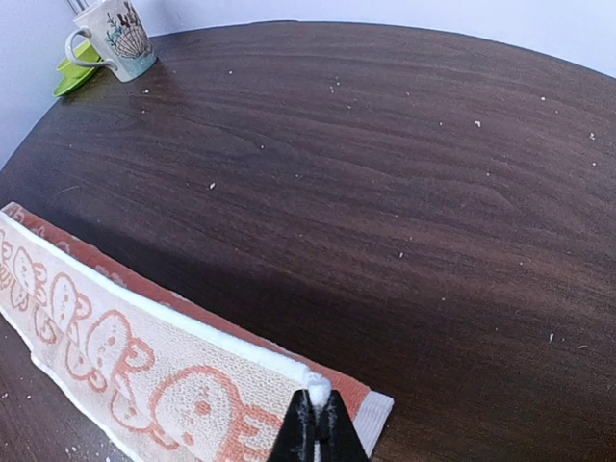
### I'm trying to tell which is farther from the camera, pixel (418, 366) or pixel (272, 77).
I'd go with pixel (272, 77).

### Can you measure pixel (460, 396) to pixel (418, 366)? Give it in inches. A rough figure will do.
Around 1 inch, point to point.

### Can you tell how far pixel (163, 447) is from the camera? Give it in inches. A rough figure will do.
6 inches from the camera.

